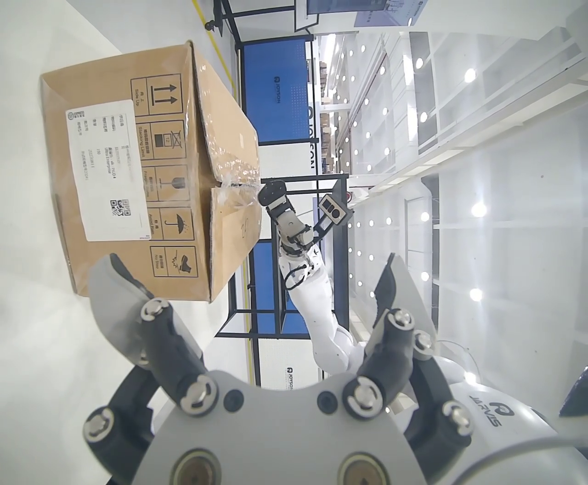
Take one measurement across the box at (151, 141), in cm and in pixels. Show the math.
Actual size ≈ 23.2 cm
Opposite edges: (141, 52), (170, 298)
Size in pixels = √((170 - 141)² + (298 - 52)²) = 248 px
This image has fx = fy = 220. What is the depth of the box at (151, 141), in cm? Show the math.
Distance from the camera = focal length · actual size / size in pixels = 220 · 23.2 / 248 = 20.6 cm
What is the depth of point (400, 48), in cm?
387.0
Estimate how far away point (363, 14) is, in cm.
260.3
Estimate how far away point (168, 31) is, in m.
1.40
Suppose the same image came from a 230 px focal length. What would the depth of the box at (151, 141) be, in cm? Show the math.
Distance from the camera = focal length · actual size / size in pixels = 230 · 23.2 / 248 = 21.5 cm
